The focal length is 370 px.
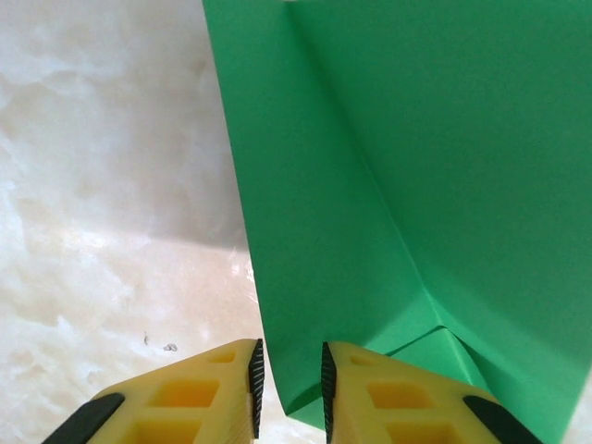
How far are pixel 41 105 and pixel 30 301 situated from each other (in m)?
0.077

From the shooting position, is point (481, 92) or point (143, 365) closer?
point (481, 92)

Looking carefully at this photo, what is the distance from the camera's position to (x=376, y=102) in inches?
3.69

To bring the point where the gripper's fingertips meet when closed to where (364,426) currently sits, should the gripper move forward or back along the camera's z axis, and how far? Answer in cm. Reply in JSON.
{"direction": "back", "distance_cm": 3.8}

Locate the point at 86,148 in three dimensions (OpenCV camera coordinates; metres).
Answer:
(-0.064, -0.024, 0.114)

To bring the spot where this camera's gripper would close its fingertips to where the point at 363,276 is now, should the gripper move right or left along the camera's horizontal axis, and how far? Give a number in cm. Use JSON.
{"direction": "right", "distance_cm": 2.1}

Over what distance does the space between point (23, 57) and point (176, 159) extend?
0.172 ft

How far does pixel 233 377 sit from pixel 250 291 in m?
0.055

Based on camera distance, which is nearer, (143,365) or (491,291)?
(491,291)

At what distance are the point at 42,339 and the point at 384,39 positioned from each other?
16.6 centimetres

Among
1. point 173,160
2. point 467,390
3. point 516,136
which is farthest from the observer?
point 173,160

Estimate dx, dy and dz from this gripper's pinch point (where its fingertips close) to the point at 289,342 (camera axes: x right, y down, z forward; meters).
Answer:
(-0.001, 0.000, 0.012)

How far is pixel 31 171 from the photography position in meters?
0.119

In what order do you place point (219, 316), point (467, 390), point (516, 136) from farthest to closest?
point (219, 316) > point (516, 136) > point (467, 390)

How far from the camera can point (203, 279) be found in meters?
0.126

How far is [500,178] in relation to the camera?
0.092 metres

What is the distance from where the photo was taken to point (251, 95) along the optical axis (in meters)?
0.095

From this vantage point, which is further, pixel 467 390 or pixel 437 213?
pixel 437 213

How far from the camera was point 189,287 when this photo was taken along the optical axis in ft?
0.420

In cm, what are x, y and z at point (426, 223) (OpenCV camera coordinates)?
(3.9, -0.1, 10.4)

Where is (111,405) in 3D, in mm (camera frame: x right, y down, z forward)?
(-30, 30, 61)

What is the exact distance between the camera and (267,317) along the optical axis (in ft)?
0.339

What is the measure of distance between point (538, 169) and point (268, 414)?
128mm

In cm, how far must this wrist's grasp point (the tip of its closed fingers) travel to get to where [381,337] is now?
3.4

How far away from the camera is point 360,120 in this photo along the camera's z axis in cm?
9.8

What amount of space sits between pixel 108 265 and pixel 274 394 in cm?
7.9

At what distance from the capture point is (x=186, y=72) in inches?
3.97
